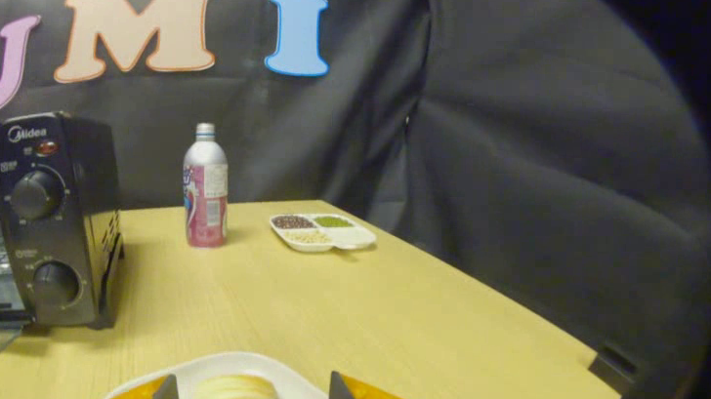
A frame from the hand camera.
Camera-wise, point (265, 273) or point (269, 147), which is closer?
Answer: Should be point (265, 273).
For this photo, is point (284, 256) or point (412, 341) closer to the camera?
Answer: The nearer one is point (412, 341).
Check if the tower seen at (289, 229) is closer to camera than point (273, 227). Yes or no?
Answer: I don't see any tower in this image.
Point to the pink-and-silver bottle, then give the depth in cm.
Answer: (205, 185), 42.4 cm
